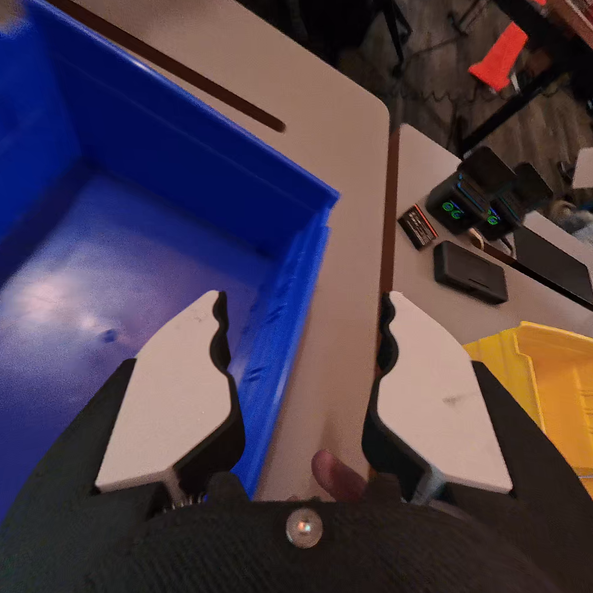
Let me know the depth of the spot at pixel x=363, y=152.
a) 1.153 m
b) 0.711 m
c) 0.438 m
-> c
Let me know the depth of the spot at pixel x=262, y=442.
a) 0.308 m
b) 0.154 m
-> b
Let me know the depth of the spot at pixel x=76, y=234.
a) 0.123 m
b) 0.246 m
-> b
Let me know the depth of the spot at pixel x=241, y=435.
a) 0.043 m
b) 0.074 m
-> b
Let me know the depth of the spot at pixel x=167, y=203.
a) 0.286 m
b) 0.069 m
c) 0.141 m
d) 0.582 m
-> a
